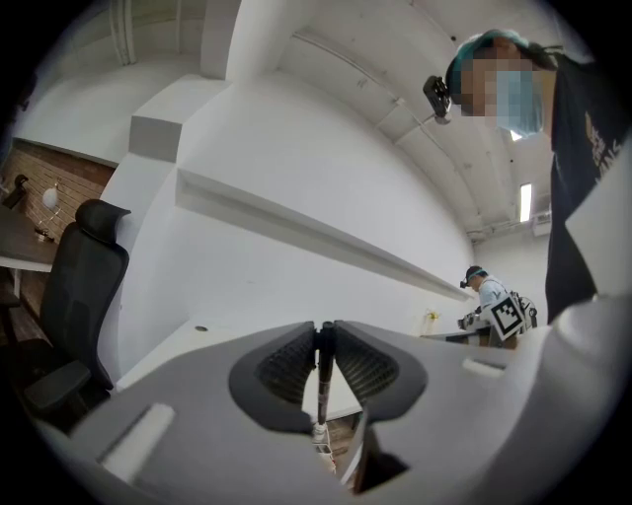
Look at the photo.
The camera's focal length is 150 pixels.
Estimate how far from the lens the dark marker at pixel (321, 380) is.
~10.4 cm
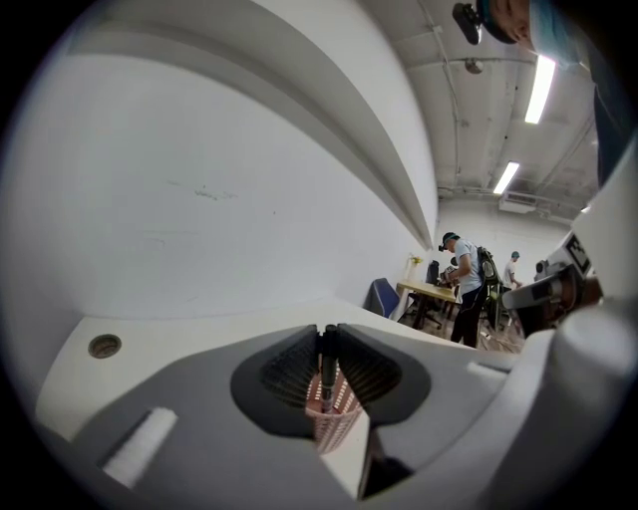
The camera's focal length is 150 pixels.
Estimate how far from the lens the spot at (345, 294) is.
~72.8 cm
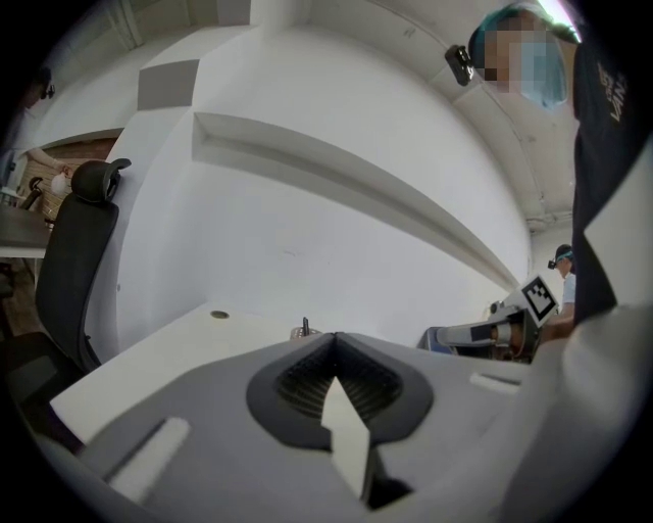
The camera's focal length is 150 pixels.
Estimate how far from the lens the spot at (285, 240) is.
~62.5 cm
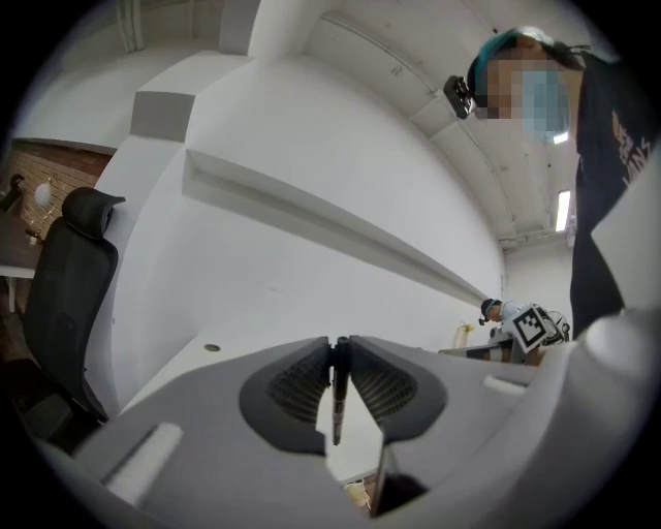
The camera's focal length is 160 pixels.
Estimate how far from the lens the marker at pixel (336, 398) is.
~10.4 cm
